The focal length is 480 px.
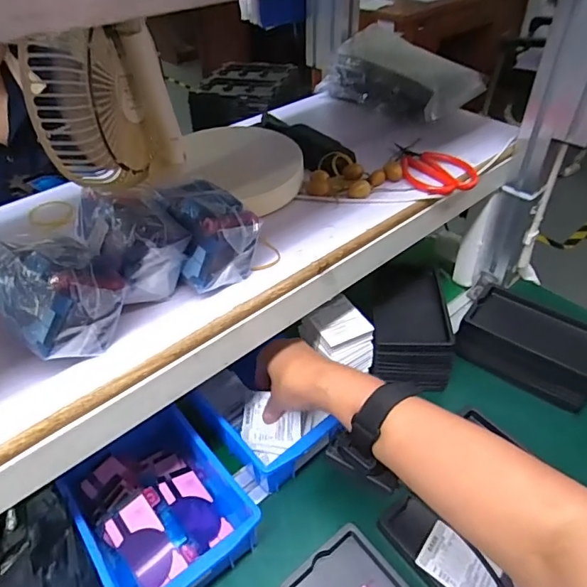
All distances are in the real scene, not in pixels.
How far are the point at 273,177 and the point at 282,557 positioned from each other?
383 millimetres

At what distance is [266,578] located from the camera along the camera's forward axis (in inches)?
17.48

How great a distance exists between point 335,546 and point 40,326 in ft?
1.089

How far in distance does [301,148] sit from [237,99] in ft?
2.093

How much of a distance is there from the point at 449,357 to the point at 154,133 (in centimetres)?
41.6

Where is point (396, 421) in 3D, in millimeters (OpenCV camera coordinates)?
(84, 104, 386)

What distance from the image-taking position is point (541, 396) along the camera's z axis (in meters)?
0.590

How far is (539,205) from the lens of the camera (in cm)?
65.0

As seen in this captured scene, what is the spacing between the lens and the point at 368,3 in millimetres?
2172

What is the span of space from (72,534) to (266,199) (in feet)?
1.181

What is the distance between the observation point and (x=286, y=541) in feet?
1.542

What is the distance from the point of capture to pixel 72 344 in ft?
1.075

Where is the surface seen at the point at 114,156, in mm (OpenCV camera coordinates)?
(-169, -129, 450)

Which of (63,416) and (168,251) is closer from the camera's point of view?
(63,416)

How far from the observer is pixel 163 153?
504 mm

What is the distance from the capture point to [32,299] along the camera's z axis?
1.061 feet

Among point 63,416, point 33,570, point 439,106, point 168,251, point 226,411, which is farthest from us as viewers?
point 439,106

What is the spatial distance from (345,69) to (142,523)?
61.4cm

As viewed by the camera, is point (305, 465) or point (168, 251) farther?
point (305, 465)

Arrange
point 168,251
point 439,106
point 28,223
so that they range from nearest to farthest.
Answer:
point 168,251, point 28,223, point 439,106

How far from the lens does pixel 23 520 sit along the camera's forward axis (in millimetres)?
424

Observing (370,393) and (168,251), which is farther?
(370,393)

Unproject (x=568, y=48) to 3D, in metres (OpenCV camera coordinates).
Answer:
(0.294, -0.262, 0.509)
